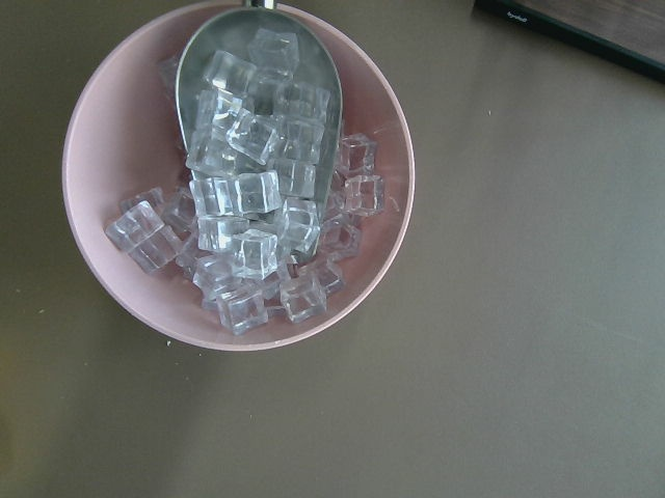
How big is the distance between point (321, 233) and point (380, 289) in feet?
0.266

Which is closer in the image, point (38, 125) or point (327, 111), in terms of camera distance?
point (327, 111)

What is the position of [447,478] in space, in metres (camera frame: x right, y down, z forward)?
(0.089, 0.181, 0.375)

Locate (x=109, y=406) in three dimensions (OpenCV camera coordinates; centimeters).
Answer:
(-17.1, 12.2, 36.7)

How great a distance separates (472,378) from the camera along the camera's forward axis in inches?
14.79

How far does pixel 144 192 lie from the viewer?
0.334 meters

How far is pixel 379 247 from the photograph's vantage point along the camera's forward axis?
30.0cm

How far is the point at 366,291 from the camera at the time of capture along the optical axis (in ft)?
0.903

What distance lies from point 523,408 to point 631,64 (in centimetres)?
28.3

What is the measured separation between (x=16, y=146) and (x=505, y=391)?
16.59 inches

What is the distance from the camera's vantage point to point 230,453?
0.370 m

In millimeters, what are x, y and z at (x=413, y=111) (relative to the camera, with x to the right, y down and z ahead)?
(62, -106, 373)

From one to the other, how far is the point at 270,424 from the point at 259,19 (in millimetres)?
284

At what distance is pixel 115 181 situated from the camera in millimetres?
311

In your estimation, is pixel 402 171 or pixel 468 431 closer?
pixel 402 171

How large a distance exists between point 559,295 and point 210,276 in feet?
0.879

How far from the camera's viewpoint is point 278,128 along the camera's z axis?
28.1 cm

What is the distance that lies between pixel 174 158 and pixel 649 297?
383mm

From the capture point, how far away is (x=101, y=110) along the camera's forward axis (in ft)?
0.932

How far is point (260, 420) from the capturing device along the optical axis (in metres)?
0.371

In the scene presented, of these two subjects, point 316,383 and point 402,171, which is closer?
point 402,171
